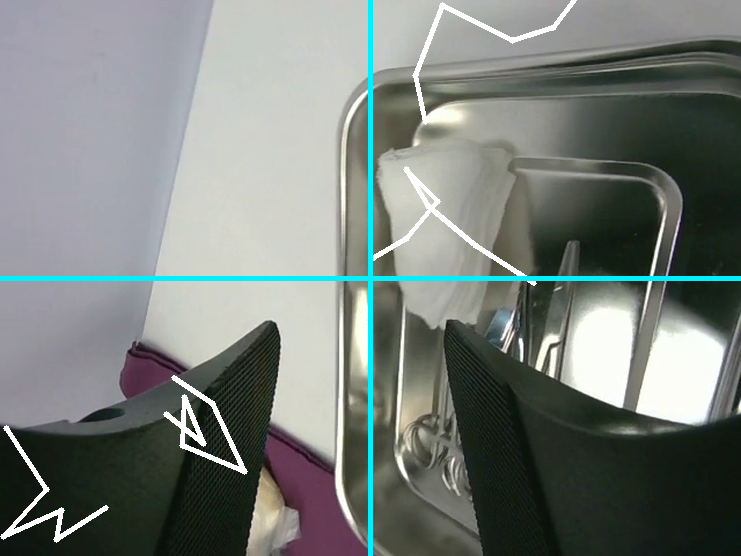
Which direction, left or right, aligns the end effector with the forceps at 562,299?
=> right
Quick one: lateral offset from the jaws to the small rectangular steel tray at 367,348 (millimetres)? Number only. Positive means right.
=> +2
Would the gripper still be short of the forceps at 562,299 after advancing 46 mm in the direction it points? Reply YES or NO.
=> NO
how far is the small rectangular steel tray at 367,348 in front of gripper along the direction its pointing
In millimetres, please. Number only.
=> 47
